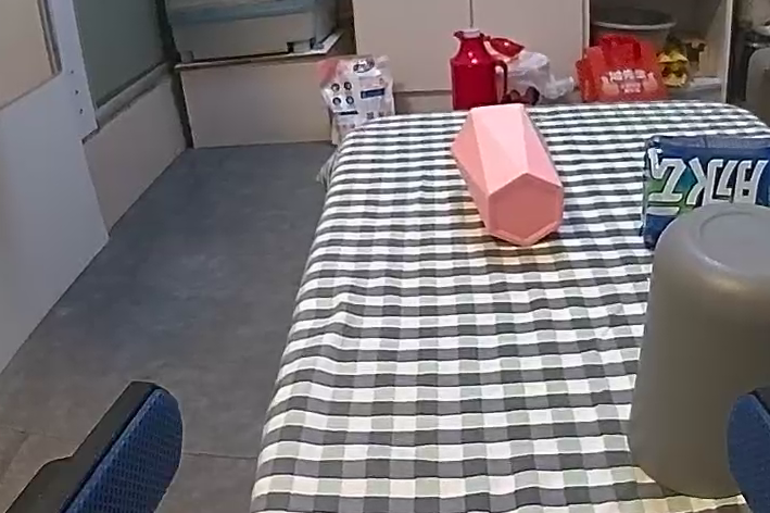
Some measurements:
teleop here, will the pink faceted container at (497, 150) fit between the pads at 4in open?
Yes.
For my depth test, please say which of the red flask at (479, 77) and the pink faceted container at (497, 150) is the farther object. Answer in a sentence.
When the red flask at (479, 77) and the pink faceted container at (497, 150) are compared by camera distance, the farther is the red flask.
